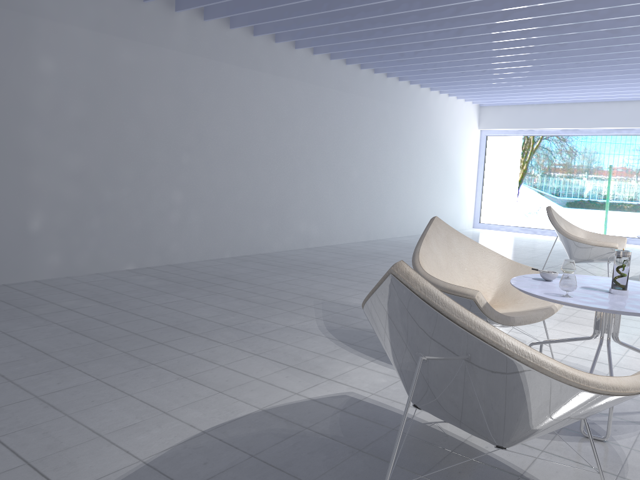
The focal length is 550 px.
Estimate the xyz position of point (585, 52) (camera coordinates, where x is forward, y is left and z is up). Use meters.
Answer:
(6.29, -3.02, 2.13)

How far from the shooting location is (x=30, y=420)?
211 centimetres

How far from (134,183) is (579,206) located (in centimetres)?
973

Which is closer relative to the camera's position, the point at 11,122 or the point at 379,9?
the point at 11,122

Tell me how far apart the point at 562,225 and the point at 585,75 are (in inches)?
116

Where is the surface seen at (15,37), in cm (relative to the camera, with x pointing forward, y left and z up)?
(424, 233, 154)

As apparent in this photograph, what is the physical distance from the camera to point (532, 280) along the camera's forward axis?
260 cm

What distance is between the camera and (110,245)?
5.05m

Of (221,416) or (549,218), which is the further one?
(549,218)

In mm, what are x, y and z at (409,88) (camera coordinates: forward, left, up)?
(8854, -1423, 2421)

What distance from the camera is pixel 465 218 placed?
11135 mm

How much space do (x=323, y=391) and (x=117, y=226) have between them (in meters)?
3.28

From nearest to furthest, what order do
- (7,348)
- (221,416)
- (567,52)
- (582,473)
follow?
1. (582,473)
2. (221,416)
3. (7,348)
4. (567,52)

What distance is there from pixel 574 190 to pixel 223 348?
34.9 ft

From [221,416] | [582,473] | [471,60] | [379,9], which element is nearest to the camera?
[582,473]

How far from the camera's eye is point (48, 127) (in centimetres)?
450

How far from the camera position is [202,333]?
3319 mm

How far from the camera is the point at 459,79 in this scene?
329 inches

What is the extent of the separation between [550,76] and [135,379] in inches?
289

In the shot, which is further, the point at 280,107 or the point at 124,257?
the point at 280,107

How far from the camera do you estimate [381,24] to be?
18.1 ft

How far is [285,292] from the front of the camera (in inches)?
180

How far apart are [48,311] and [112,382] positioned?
1421mm
